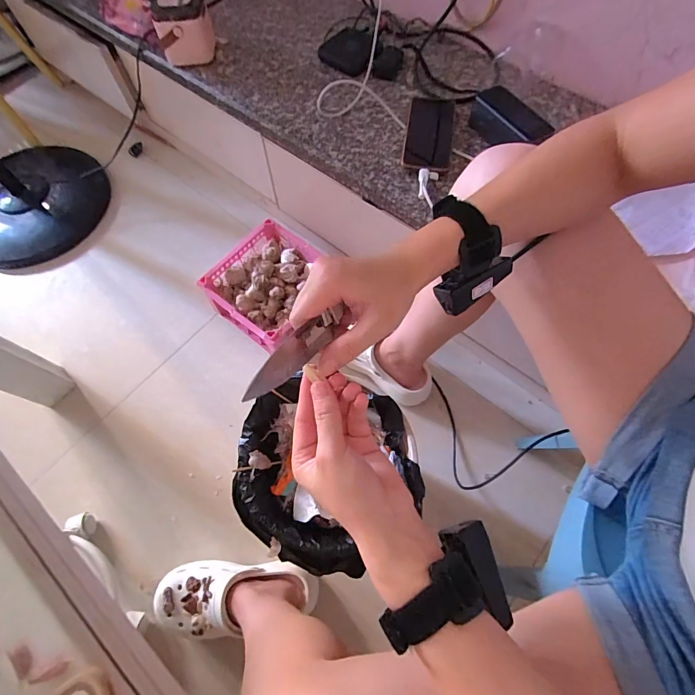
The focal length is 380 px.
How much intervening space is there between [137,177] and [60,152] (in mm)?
279

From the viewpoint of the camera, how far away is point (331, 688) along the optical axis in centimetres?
25.2

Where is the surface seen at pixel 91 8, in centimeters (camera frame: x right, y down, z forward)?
(-58.9, -77.6, 88.0)

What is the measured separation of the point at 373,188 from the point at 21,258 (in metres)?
0.929

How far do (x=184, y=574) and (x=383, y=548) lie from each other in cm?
53.0

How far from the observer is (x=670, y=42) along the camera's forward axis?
60.8cm

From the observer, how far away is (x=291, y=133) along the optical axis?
2.217ft

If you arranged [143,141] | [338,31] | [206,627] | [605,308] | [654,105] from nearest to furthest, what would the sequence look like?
[654,105] → [605,308] → [206,627] → [338,31] → [143,141]

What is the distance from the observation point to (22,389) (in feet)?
2.324

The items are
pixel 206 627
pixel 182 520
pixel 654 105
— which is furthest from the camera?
pixel 182 520

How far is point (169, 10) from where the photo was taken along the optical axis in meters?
0.690

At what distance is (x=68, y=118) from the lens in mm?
1243

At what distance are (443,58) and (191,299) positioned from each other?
752mm

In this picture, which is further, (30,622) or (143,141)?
(143,141)

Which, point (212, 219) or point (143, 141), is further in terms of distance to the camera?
point (143, 141)

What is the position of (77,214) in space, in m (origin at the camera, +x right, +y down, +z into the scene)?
(-0.717, -0.350, 1.000)

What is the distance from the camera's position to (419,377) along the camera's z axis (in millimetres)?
738

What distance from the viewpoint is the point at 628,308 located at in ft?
1.196

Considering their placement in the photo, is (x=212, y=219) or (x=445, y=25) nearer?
(x=445, y=25)

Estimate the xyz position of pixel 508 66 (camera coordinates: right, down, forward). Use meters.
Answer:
(0.295, -0.517, 0.725)

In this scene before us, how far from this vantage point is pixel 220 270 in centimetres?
80.9

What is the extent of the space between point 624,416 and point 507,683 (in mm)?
265

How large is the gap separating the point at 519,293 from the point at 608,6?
1.858 ft
